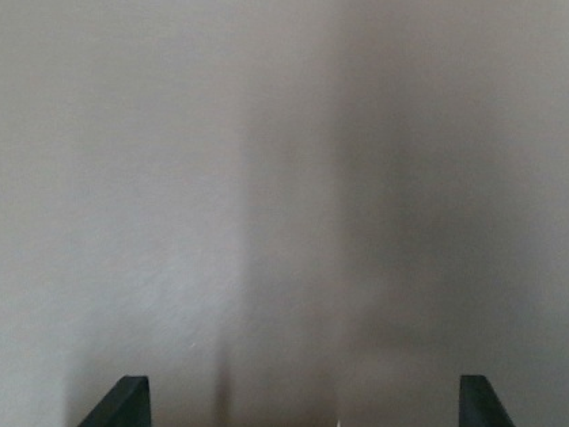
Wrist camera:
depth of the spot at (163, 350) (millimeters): 351
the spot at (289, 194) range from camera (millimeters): 360
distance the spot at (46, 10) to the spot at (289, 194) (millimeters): 203
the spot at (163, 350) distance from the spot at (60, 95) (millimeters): 180
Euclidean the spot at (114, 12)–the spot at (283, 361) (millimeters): 260
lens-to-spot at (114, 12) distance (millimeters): 362
